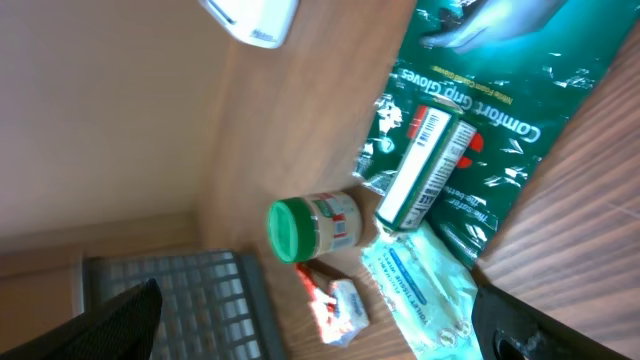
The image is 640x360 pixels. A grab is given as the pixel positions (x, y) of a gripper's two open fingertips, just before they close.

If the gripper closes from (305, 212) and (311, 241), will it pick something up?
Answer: No

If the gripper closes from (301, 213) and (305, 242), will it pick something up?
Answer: No

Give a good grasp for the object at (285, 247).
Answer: [[300, 187], [316, 266]]

